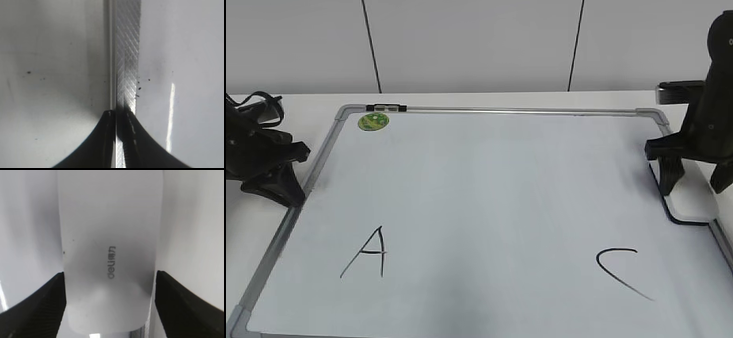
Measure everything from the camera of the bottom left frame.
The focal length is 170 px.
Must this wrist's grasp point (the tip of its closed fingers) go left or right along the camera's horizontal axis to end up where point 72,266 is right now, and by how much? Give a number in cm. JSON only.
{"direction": "left", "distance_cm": 2.4}

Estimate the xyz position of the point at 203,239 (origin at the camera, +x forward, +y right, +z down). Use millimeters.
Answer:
(171, 89, -8)

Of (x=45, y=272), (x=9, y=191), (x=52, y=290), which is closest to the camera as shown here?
(x=52, y=290)

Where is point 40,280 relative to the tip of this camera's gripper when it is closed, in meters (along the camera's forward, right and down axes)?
(0.047, -0.069, 0.006)

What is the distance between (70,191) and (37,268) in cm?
9.7

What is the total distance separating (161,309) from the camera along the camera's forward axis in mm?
108

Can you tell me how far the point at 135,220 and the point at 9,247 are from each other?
120mm

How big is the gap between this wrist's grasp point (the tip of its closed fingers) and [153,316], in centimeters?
10.5

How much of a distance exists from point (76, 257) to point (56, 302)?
0.092 feet

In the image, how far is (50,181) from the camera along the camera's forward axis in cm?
14.0

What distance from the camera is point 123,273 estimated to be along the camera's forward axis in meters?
0.109

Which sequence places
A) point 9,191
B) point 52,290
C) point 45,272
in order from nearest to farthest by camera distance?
1. point 52,290
2. point 9,191
3. point 45,272

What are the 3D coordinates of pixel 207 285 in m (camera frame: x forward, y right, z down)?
(0.190, 0.104, 0.042)

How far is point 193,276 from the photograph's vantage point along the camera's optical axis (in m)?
0.184

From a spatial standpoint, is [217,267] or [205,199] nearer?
[205,199]

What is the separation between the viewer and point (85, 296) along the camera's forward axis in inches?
4.37

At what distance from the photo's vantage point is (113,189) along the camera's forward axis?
96 mm

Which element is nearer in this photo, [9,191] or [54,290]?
[54,290]

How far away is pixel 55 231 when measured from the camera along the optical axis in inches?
6.03

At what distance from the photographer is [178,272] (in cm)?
18.1

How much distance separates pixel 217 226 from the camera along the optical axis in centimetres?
16.7

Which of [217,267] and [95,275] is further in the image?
[217,267]

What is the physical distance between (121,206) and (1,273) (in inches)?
5.34

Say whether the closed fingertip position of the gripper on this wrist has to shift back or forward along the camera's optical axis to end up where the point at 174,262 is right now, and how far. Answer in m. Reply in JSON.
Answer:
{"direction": "forward", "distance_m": 0.056}

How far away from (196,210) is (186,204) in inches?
0.48

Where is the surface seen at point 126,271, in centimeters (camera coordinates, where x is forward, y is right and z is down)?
(10.9, 0.9, 1.5)

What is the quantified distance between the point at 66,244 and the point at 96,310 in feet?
0.158
